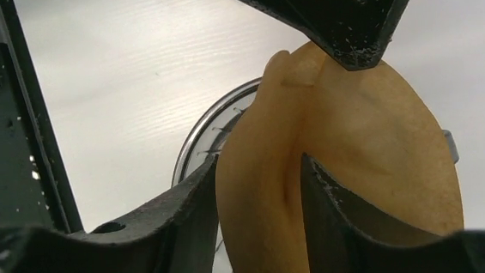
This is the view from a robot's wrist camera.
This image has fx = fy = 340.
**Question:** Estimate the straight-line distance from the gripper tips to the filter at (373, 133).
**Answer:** I'd put it at 5.0 cm.

